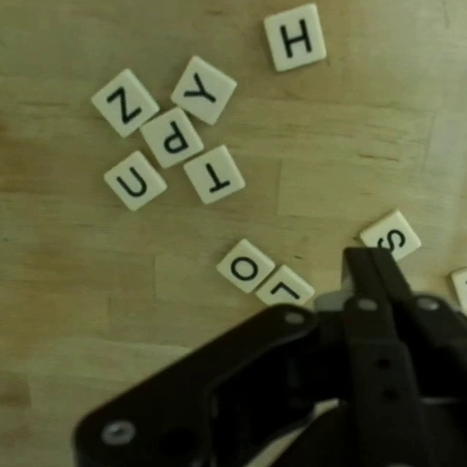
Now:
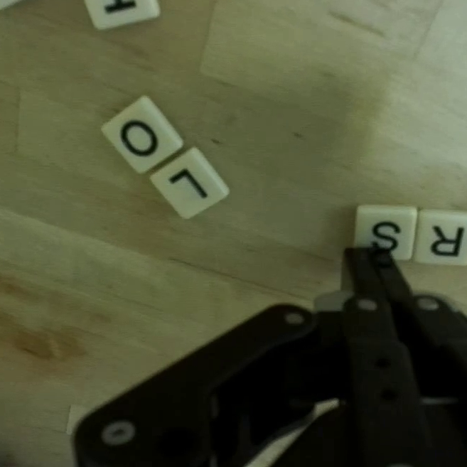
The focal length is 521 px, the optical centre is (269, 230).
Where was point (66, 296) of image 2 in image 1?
hidden
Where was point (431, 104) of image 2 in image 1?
[443, 195]
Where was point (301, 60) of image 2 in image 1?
[346, 189]
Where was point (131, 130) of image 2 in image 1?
[237, 264]
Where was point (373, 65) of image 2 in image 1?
[396, 180]
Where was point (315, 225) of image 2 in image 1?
hidden
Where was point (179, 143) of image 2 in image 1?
[272, 264]
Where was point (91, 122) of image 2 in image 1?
[207, 265]
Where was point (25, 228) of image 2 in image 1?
[166, 354]
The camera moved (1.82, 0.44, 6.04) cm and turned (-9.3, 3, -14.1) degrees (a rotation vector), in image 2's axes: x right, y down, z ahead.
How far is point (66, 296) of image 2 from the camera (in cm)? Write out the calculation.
Same point in image 1: hidden, so can't triangulate
Estimated depth ≈ 20.2 cm
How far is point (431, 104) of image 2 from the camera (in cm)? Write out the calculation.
Same point in image 1: (443, 195)
Lens distortion: small
With the camera's turn undone = (443, 195) rotated by (9.3, -3, 14.1) degrees = (430, 151)
Shift in y = 151 − 104 = 47 px
Pixels from centre = 151 − 230 = -79 px
Depth = (focal length × move down − pixels from centre × move ahead) / shift = (521 × 0.44 − (-79) × 6.04) / 47 = (229.24 − (-477.16)) / 47 = 706.4 / 47 = 15.0 cm
